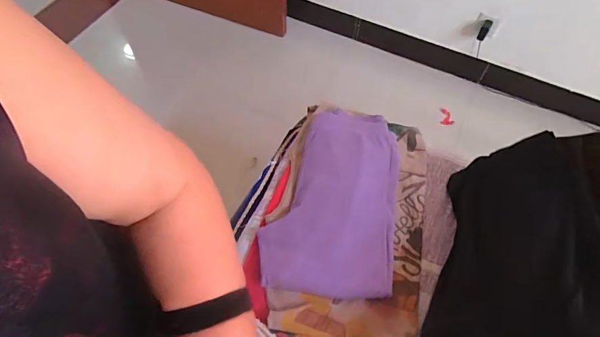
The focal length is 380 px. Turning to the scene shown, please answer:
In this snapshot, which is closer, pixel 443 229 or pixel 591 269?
pixel 591 269

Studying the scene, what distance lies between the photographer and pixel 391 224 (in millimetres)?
788

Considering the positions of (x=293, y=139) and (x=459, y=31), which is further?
(x=459, y=31)

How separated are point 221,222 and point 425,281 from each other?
549 mm

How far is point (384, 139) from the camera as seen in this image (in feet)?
2.860

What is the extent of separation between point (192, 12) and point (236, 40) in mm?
330

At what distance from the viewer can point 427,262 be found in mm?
779

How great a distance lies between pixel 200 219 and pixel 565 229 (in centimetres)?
63.8

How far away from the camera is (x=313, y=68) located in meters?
2.031

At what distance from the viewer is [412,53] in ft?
6.271

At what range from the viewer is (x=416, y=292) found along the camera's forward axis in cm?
74.2

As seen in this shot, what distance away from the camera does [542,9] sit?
164.3 centimetres

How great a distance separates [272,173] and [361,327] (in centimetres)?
38.4

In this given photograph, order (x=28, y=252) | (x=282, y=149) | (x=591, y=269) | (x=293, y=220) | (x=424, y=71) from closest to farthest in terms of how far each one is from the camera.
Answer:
1. (x=28, y=252)
2. (x=591, y=269)
3. (x=293, y=220)
4. (x=282, y=149)
5. (x=424, y=71)

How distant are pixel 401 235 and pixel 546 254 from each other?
259mm

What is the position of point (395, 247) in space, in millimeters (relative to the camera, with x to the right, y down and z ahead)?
(199, 165, 796)

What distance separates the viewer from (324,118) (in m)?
0.890

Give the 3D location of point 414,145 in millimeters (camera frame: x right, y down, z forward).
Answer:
(277, -55, 921)

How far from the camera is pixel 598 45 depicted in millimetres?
1616

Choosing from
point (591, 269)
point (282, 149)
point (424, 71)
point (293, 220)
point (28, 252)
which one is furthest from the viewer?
point (424, 71)

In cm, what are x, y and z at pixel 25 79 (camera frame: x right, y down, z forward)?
(-14.1, -4.6, 19.6)

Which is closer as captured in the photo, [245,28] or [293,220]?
[293,220]

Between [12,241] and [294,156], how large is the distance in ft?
2.410
